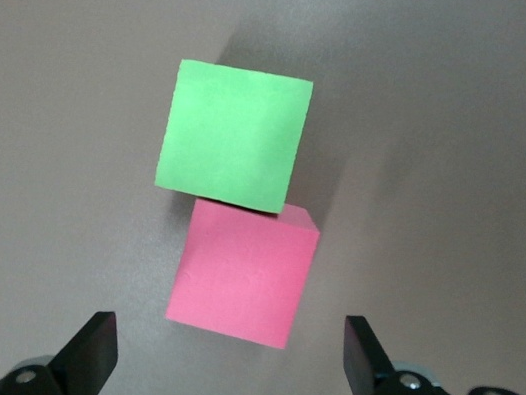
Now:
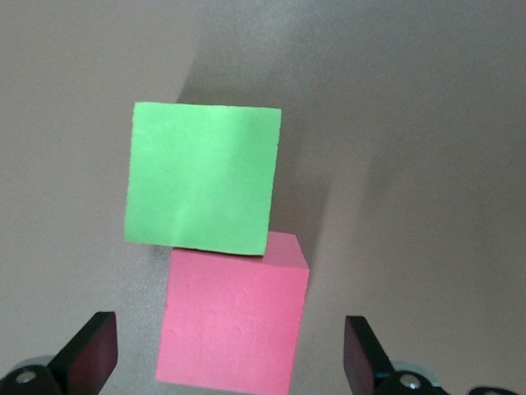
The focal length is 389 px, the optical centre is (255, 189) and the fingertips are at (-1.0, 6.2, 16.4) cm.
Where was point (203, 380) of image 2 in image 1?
[209, 323]
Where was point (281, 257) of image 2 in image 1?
[295, 219]
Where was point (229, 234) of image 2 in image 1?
[251, 190]
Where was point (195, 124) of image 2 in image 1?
[234, 85]
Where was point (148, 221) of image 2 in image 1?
[179, 169]
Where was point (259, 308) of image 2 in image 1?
[269, 262]
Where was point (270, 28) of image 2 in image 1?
[307, 13]
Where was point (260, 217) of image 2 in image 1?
[281, 178]
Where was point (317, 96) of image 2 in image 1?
[342, 82]
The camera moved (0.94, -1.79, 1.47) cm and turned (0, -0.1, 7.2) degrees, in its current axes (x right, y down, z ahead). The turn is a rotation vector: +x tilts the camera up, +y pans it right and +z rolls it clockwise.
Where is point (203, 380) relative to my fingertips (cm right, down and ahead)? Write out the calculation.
In image 1: (209, 323)
Lens distortion: small
Corrected for the turn = (209, 323) rotated by (0, 0.1, -7.2) degrees = (227, 328)
Shift in y = 328 - 380 = -52 px
Pixels from centre = 328 - 189 = 139 px
Depth = (focal length * move down - pixels from centre * move ahead) / shift = (389 * (-1.79) - 139 * 1.47) / (-52) = (-696.31 - 204.33) / (-52) = -900.64 / (-52) = 17.3 cm
Right of the camera = (x - centre x) * depth / focal length = (203 - 255) * 17.3 / 389 = -2.3 cm
Down from the camera = (y - centre y) * depth / focal length = (380 - 189) * 17.3 / 389 = 8.5 cm
From the fingertips = (right, down, depth) - fingertips = (-2.3, 8.5, 17.3) - (-1.0, 6.2, 16.4) = (-1.3, 2.3, 0.9) cm
Between the fingers? no
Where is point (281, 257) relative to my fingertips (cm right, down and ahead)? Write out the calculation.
In image 1: (295, 219)
Lens distortion: small
Corrected for the turn = (295, 219) rotated by (0, 0.1, -7.2) degrees = (299, 214)
Shift in y = 214 - 257 = -43 px
Pixels from centre = 214 - 189 = 25 px
Depth = (focal length * move down - pixels from centre * move ahead) / shift = (389 * (-1.79) - 25 * 1.47) / (-43) = (-696.31 - 36.75) / (-43) = -733.06 / (-43) = 17.0 cm
Right of the camera = (x - centre x) * depth / focal length = (281 - 255) * 17.0 / 389 = 1.1 cm
Down from the camera = (y - centre y) * depth / focal length = (257 - 189) * 17.0 / 389 = 3.0 cm
From the fingertips = (right, down, depth) - fingertips = (1.1, 3.0, 17.0) - (-1.0, 6.2, 16.4) = (2.1, -3.2, 0.6) cm
Between the fingers? no
